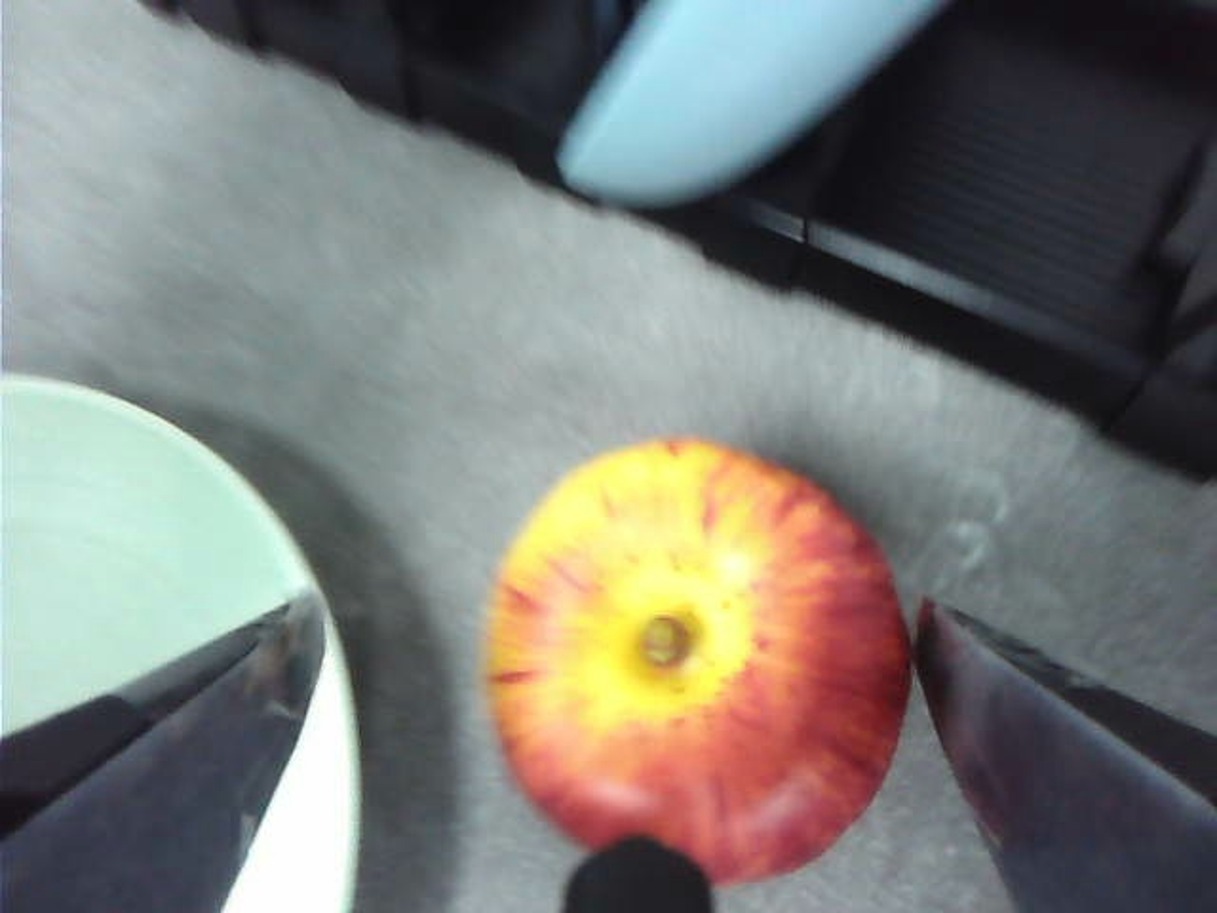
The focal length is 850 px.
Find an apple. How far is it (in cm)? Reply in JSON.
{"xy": [704, 649], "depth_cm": 12.3}
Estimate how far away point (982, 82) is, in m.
0.225
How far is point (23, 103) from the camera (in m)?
0.259
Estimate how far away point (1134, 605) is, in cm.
18.1
